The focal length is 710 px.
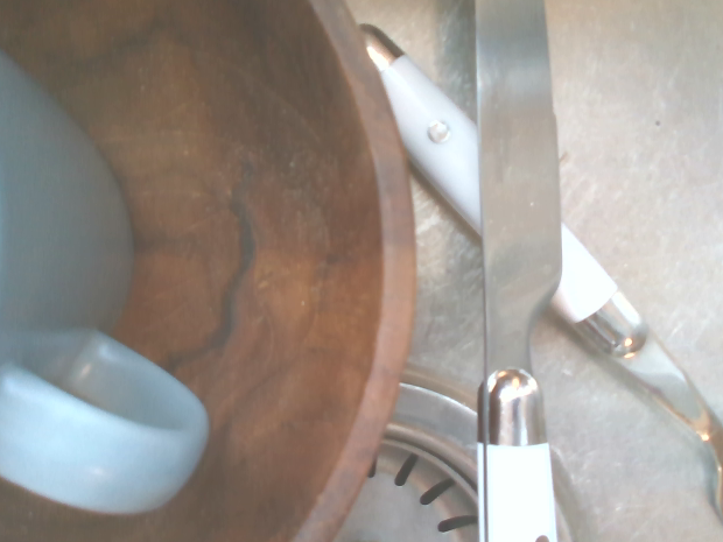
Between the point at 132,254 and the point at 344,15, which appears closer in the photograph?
the point at 344,15

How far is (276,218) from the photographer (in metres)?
0.17

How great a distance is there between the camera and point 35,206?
9.8 centimetres

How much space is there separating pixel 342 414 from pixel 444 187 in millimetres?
65

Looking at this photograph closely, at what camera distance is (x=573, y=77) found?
17.7cm

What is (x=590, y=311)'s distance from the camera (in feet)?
0.55

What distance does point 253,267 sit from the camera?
0.17 meters

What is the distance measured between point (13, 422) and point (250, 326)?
0.08 m

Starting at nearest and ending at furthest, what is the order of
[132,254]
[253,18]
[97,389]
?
[97,389] → [253,18] → [132,254]

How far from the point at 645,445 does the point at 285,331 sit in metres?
0.09

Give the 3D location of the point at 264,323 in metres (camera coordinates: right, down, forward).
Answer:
(-0.023, 0.012, 0.166)

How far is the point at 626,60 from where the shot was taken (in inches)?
6.96

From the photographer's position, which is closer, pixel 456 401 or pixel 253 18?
pixel 253 18

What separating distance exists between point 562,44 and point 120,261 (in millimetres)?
118

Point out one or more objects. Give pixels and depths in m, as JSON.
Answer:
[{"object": "wooden bowl", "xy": [278, 247], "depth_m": 0.165}, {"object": "knife", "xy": [514, 211], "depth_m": 0.163}]

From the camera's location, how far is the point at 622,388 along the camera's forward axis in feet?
0.58

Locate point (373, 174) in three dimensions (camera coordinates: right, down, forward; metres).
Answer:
(0.002, -0.017, 0.126)

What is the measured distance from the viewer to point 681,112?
177 millimetres
